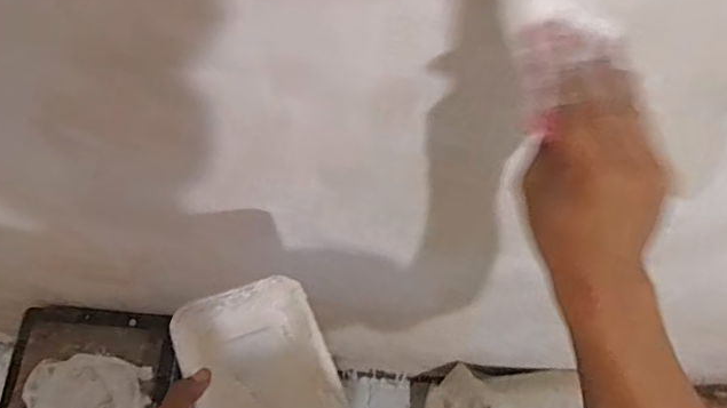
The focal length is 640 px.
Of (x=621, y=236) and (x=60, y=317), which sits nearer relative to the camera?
(x=621, y=236)

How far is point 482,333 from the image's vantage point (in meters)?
1.195

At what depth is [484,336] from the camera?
119.3 cm

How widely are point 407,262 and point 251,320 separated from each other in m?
0.320

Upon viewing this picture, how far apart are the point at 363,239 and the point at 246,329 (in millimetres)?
270

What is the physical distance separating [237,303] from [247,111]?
175mm

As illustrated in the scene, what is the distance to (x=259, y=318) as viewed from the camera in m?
0.562

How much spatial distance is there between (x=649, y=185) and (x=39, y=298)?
1.146m

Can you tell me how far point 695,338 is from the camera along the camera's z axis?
0.976 meters

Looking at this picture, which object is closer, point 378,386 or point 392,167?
point 392,167

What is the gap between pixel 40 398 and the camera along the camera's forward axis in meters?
0.917

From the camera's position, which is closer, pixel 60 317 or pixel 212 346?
pixel 212 346

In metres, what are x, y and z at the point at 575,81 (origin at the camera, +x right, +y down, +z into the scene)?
(0.116, -0.067, 0.360)

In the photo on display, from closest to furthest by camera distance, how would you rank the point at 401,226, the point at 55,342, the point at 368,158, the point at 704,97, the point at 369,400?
1. the point at 704,97
2. the point at 368,158
3. the point at 401,226
4. the point at 55,342
5. the point at 369,400

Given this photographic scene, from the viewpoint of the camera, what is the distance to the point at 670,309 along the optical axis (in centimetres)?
88.2

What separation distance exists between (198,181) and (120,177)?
9.8 centimetres

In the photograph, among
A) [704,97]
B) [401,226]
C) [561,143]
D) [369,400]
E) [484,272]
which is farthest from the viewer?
[369,400]

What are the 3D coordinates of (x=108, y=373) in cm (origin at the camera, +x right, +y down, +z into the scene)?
(-40.1, 26.6, 96.6)

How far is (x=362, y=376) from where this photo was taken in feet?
4.664

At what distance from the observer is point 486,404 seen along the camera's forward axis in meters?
1.172

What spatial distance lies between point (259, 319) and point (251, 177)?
0.605ft

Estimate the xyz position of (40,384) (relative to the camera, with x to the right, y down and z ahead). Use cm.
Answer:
(-48.9, 27.4, 92.5)

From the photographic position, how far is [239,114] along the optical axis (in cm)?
58.6
